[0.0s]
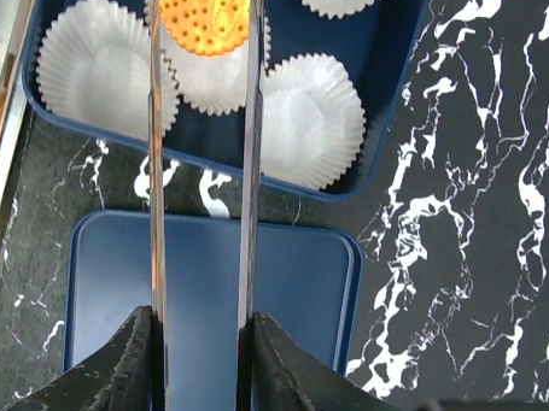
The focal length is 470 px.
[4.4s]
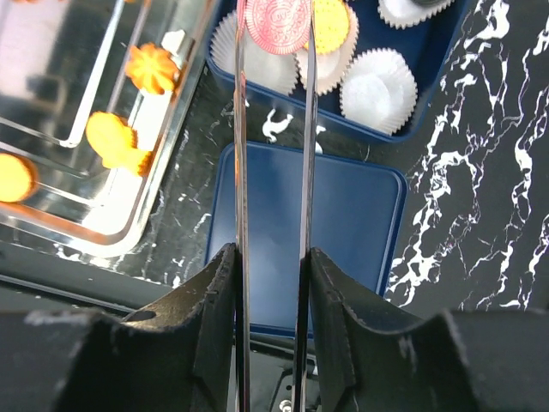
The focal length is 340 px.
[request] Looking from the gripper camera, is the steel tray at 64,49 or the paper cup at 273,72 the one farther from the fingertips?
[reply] steel tray
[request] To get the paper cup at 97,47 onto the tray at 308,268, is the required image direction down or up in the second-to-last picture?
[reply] down
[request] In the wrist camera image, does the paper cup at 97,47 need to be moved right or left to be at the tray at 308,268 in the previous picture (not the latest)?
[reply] right
